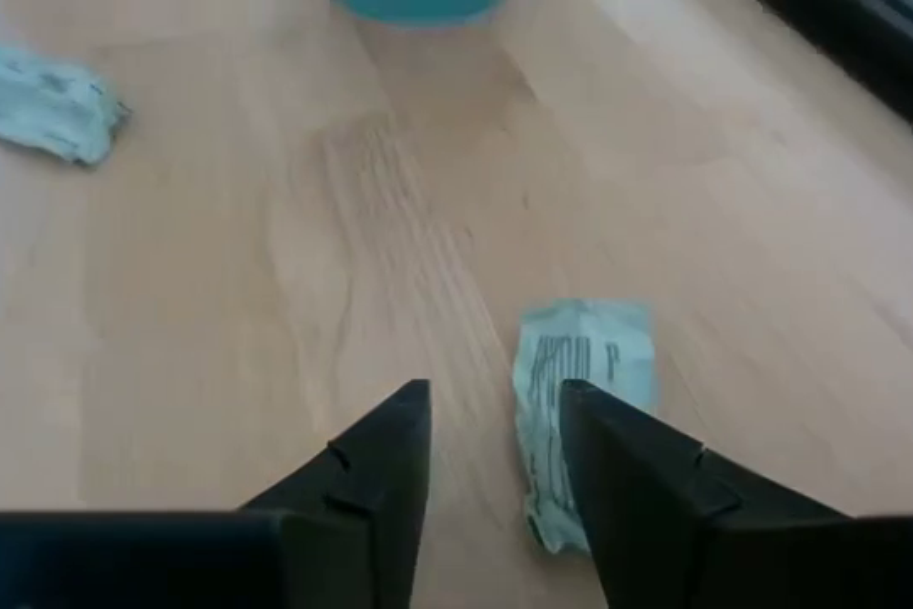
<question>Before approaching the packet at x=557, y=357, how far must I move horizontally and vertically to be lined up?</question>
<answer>The move is 0.016 m right and 0.001 m up.</answer>
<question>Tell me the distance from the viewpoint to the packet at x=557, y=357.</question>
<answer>The camera is 0.126 m from the packet at x=557, y=357.</answer>
